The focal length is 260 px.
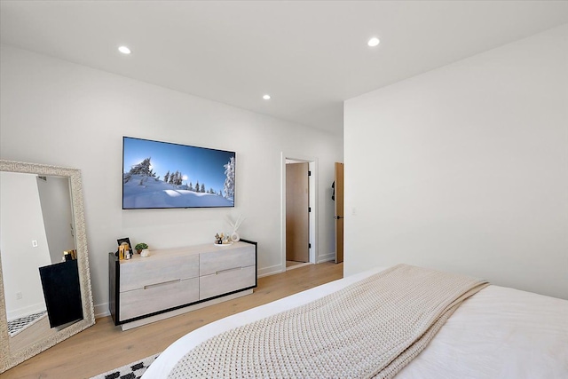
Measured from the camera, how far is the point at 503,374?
87 cm

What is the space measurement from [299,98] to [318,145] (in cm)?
162

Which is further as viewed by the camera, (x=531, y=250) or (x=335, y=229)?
(x=335, y=229)

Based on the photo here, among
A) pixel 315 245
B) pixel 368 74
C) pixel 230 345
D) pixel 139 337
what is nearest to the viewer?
pixel 230 345

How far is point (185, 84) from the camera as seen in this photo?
311 cm

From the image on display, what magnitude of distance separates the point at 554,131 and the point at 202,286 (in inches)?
139

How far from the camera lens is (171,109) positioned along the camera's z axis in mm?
3256

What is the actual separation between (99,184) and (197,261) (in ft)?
4.33

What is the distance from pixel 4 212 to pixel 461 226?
12.9 feet

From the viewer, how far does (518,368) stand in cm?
89

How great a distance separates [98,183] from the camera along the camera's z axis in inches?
108

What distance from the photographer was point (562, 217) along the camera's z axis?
197 centimetres

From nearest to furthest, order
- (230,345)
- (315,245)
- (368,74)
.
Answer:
(230,345), (368,74), (315,245)

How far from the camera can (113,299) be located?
254 centimetres

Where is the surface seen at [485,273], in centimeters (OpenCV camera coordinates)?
(180, 75, 232)

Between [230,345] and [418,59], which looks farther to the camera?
[418,59]

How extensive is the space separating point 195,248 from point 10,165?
182 cm

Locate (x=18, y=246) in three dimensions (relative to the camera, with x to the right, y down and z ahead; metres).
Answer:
(-2.14, 0.46, 2.09)

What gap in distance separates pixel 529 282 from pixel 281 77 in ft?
9.71

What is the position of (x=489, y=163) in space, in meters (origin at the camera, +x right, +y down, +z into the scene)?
(1.84, -0.23, 2.33)

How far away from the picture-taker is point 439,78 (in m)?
2.64

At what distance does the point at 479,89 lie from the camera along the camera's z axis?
7.84 ft

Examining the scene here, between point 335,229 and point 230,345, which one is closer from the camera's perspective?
point 230,345
